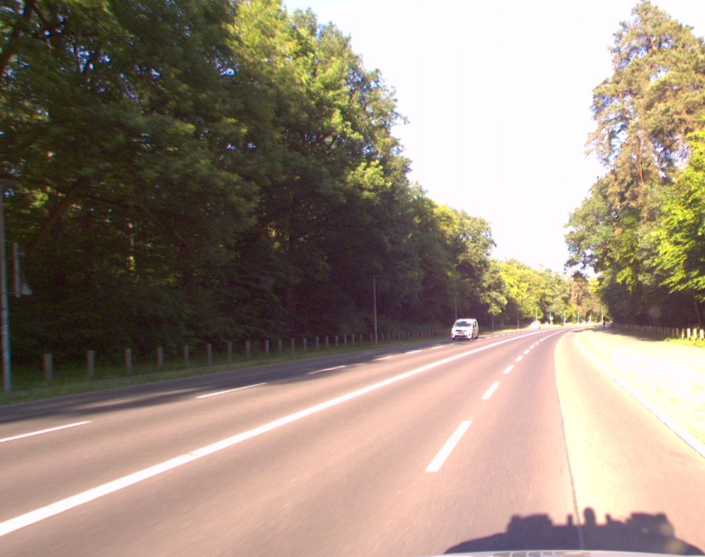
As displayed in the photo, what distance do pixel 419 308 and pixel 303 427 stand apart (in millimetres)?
63207

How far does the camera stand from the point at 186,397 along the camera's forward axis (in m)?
13.8

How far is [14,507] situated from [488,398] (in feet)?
25.1

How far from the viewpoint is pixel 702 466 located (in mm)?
5448

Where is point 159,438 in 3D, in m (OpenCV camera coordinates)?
(-2.42, 2.14, 9.10)

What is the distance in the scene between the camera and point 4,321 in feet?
75.2

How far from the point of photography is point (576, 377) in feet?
49.2

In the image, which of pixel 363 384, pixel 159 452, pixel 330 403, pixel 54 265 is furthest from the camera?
pixel 54 265

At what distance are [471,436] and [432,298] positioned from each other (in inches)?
2603

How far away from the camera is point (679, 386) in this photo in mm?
11501

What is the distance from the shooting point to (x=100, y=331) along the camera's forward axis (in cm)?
2688

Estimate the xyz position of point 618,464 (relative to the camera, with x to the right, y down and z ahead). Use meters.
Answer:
(2.70, 1.90, 5.70)

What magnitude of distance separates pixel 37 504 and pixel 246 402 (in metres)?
6.61

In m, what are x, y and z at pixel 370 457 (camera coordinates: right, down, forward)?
(0.23, 2.00, 7.00)

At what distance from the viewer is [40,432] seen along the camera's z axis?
1016 centimetres

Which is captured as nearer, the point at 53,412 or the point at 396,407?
the point at 396,407

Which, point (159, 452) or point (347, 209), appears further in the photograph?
point (347, 209)

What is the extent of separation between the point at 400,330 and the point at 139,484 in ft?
176

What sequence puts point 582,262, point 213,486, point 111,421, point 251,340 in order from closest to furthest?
point 213,486 → point 111,421 → point 251,340 → point 582,262

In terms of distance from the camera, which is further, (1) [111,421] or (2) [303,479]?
(1) [111,421]

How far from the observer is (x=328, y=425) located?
9.40 meters

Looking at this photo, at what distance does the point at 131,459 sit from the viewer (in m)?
7.78

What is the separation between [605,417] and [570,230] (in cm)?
6085
